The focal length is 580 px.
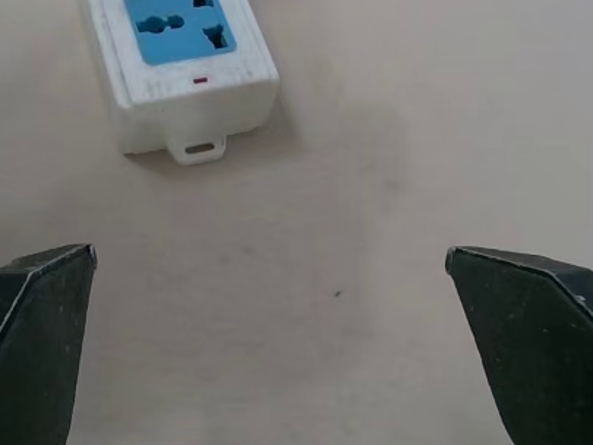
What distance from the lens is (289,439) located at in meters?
0.182

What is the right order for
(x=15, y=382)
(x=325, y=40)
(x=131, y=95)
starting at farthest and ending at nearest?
(x=325, y=40)
(x=131, y=95)
(x=15, y=382)

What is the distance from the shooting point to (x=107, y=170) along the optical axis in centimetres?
20.2

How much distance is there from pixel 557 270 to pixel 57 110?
0.182 m

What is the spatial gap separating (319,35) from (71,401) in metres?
0.205

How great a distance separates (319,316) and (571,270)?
0.128m

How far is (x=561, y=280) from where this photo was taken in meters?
0.078

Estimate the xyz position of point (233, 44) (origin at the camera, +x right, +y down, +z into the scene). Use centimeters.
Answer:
(-2.2, -6.1, 19.7)

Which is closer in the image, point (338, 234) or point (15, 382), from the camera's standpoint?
point (15, 382)

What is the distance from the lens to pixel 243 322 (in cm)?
19.4

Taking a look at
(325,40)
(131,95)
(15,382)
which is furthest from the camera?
(325,40)

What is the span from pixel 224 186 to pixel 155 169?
0.026 metres

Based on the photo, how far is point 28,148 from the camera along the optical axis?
0.197 metres

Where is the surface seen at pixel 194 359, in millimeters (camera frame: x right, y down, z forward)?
(-33, 44, 184)

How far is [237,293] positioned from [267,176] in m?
0.047

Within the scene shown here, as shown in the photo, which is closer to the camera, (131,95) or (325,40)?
(131,95)

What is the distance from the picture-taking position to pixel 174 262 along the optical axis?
7.70 inches

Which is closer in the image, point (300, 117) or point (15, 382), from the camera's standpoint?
point (15, 382)

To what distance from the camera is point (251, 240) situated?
0.207 meters

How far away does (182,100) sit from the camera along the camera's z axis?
0.186 metres

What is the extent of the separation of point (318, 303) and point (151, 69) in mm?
98

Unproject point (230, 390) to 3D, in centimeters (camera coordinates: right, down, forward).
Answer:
(-2.1, 5.3, 18.3)

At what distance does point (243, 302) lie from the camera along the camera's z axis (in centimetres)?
19.7
